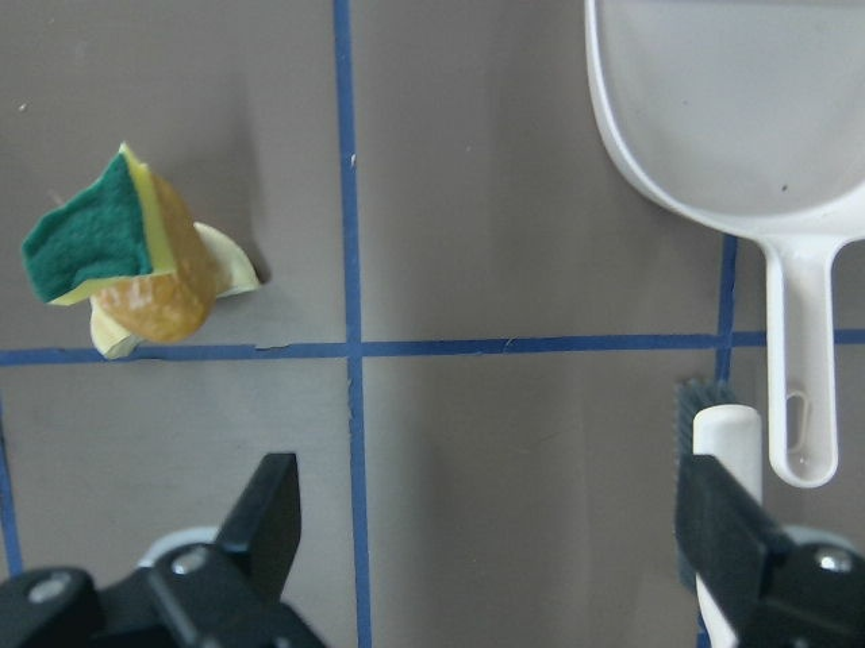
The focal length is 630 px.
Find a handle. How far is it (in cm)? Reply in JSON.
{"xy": [800, 336], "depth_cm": 33.6}
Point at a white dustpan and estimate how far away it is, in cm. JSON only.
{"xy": [731, 101], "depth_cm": 38.7}
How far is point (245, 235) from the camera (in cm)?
39.2
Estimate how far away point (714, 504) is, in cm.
12.2
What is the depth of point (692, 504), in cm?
13.3
